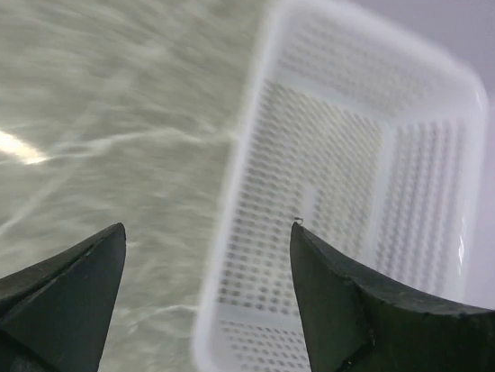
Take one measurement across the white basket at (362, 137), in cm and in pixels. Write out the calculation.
Real size ≈ 26.5 cm
Opposite edges: (227, 181), (471, 234)
Size in pixels = √((471 − 227)² + (234 − 181)²) = 250 px
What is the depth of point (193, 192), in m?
0.376
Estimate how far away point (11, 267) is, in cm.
31.9
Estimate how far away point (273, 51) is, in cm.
30.1
